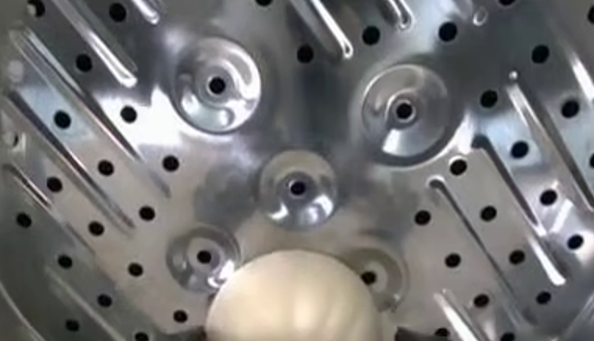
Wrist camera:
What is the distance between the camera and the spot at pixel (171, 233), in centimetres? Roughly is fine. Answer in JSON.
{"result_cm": 22}
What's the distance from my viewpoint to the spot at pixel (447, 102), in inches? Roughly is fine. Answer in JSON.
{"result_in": 8}
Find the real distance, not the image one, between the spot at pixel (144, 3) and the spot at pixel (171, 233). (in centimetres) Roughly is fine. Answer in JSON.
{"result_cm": 9}
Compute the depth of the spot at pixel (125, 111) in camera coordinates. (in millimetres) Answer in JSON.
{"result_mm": 201}
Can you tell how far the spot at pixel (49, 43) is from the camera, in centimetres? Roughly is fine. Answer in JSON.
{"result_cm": 19}
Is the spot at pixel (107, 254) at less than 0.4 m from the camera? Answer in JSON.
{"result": true}
